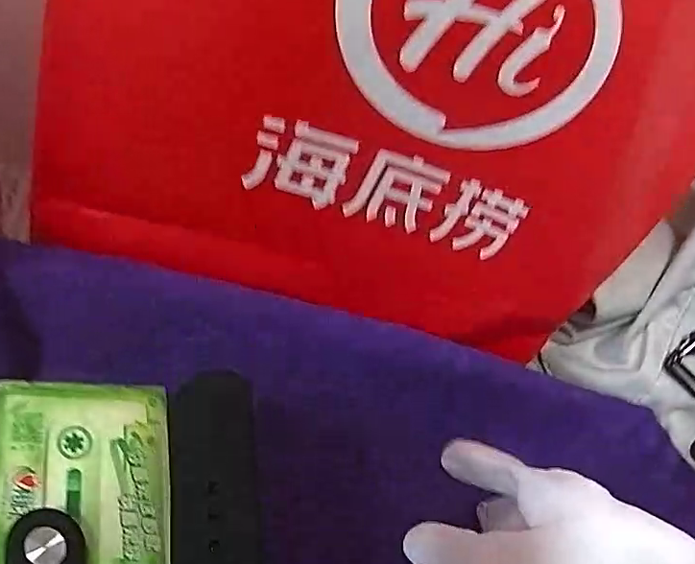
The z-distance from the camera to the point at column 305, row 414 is 8.4 in.
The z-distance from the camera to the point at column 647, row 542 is 5.8 in.
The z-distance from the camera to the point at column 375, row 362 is 8.9 in.
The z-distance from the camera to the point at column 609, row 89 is 6.8 in.
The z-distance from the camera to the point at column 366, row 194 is 7.5 in.
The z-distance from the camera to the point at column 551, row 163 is 7.5 in.
